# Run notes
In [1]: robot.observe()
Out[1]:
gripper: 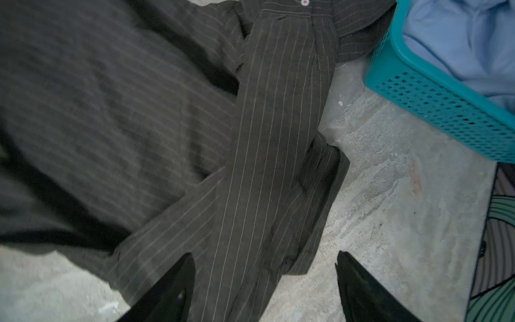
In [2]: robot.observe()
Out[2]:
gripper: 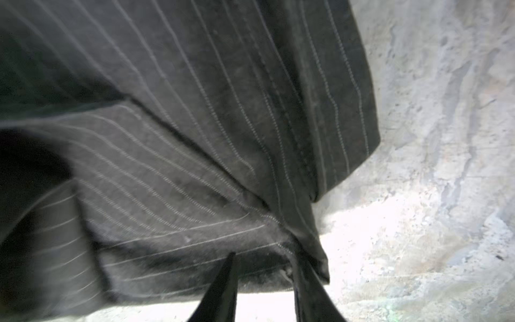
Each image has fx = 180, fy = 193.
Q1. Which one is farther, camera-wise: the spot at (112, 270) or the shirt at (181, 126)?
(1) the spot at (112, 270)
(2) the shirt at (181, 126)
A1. 1

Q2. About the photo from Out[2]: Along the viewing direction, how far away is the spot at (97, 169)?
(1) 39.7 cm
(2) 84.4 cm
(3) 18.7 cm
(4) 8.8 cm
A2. 4

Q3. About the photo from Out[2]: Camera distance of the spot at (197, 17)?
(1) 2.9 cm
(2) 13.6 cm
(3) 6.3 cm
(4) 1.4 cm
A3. 3

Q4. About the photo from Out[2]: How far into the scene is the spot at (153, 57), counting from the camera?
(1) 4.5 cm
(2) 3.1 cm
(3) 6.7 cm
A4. 3

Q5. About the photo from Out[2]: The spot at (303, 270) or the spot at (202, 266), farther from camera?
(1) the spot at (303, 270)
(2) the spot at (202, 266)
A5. 2

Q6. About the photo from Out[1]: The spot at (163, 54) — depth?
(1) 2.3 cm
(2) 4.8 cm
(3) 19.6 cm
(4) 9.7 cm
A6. 3

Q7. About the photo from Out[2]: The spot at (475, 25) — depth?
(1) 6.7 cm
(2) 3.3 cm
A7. 1

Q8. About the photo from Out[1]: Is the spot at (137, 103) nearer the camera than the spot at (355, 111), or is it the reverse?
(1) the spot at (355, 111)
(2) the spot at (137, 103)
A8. 2

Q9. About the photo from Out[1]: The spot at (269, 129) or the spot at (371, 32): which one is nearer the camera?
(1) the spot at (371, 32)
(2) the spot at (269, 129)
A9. 2

